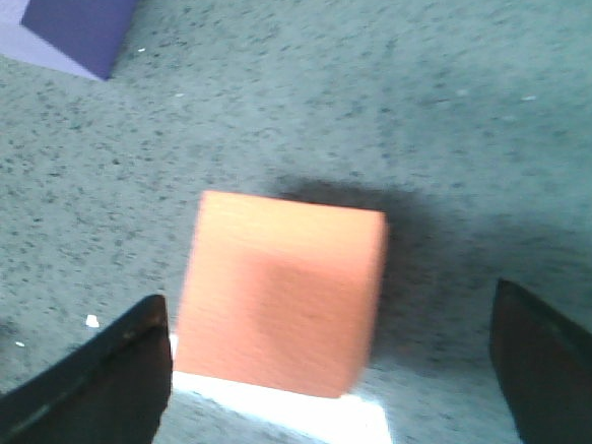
<question>If a person looks straight into the lens, is the purple cube at (66, 6) on their right side relative to the orange cube at (282, 281)?
A: no B: yes</question>
<answer>B</answer>
<question>When swapping the orange cube at (282, 281) and the purple cube at (66, 6), which object travels toward the right of the frame: the orange cube at (282, 281) or the purple cube at (66, 6)?
A: the orange cube B: the purple cube</question>
<answer>B</answer>
